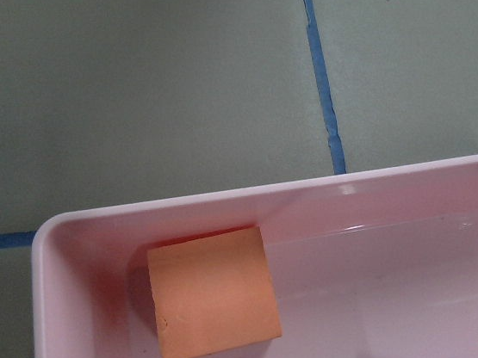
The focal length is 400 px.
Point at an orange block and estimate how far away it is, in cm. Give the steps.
Location: (211, 282)
Opposite edges: (155, 307), (271, 282)
Size in pixels = √((271 − 155)² + (307 − 282)²) = 119 px
True size ≈ 6.1 cm
Distance = focal length × true size ÷ size in pixels = 400 × 6.1 ÷ 119 = 20.5 cm
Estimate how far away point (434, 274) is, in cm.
28.7
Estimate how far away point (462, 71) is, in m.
0.345
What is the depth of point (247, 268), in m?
0.216
